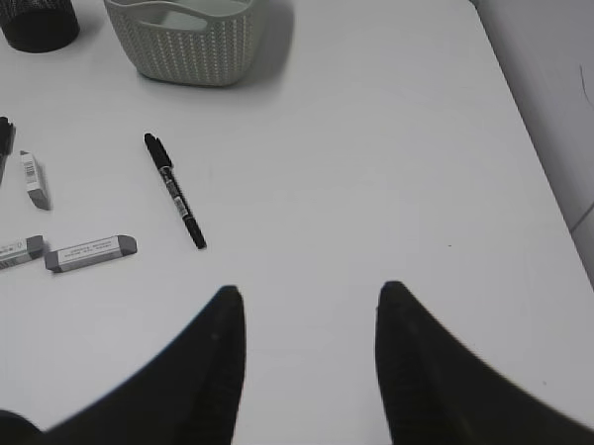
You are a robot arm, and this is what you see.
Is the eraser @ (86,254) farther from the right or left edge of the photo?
Right
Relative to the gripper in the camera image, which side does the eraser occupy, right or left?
Left
